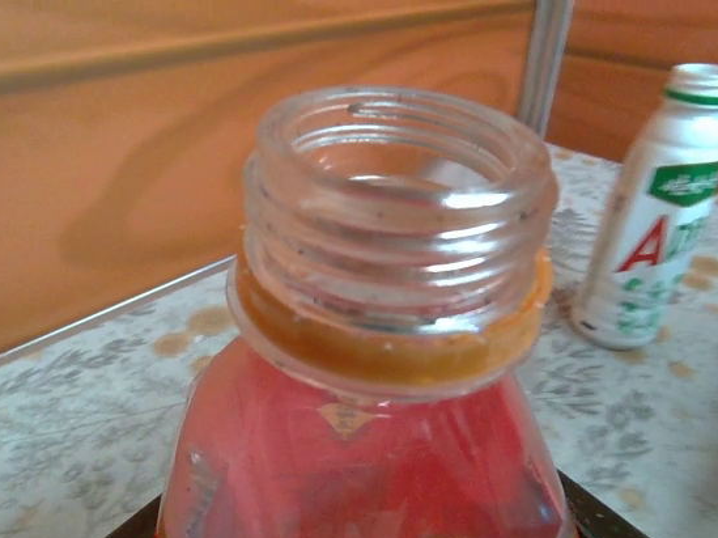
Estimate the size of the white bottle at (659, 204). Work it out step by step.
Physical span ≈ 19.8 cm
Edge pixels: (604, 345), (714, 66)
Span in pixels = sqrt((714 - 604)^2 + (345 - 66)^2) = 300 px
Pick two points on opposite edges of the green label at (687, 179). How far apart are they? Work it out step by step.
Physical span ≈ 2.6 cm
Edge pixels: (686, 165), (689, 206)
Span in pixels = sqrt((689 - 686)^2 + (206 - 165)^2) = 41 px
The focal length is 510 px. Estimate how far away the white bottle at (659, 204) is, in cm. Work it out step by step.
Distance = focal length * physical span / span in pixels = 510 * 19.8 / 300 = 33.7 cm
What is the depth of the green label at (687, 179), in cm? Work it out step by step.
Distance = focal length * physical span / span in pixels = 510 * 2.6 / 41 = 32.3 cm
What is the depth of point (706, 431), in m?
0.339
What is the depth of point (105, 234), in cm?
44.5
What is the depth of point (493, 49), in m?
0.724
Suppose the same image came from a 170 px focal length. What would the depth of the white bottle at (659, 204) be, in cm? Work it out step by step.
Distance = focal length * physical span / span in pixels = 170 * 19.8 / 300 = 11.2 cm
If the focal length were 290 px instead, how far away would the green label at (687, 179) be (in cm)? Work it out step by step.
Distance = focal length * physical span / span in pixels = 290 * 2.6 / 41 = 18.4 cm
